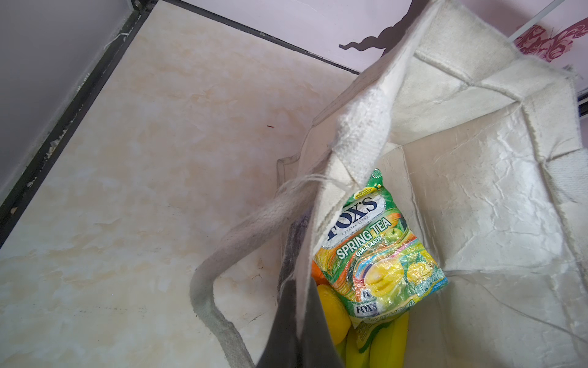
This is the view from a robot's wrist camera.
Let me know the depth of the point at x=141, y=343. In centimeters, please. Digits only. 23.2
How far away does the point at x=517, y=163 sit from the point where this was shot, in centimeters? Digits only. 18.4
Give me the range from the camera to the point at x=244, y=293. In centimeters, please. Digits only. 28.0
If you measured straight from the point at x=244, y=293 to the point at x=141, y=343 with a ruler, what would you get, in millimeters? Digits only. 118
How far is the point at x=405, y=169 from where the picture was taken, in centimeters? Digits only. 29.6
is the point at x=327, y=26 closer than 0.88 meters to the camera yes
